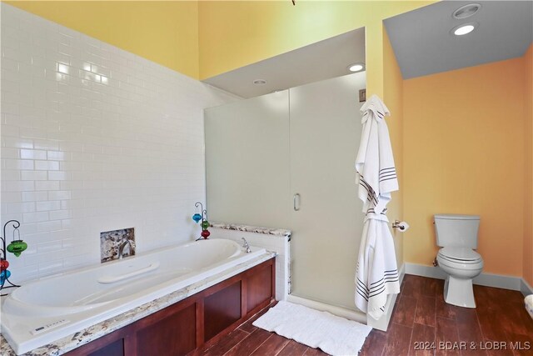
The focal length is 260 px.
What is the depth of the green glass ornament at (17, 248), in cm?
164.6
